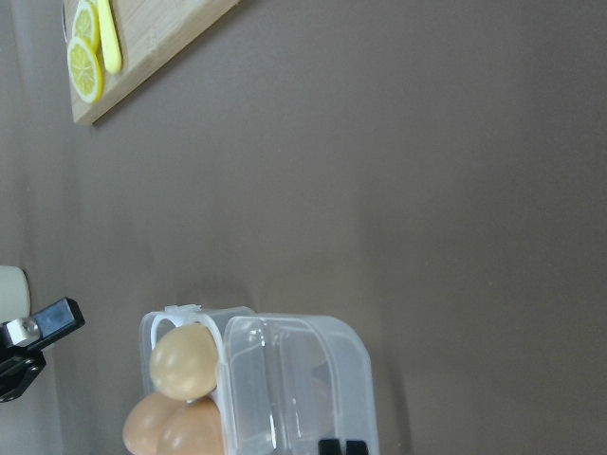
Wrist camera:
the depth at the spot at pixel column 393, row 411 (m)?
Around 0.207 metres
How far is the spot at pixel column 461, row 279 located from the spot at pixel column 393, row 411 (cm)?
Around 7.5 centimetres
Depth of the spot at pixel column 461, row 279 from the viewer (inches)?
Around 7.1 inches
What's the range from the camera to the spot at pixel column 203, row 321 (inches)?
Around 10.2 inches
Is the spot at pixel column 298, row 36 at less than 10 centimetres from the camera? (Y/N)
N
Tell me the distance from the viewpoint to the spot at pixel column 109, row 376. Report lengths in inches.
Around 18.4 inches
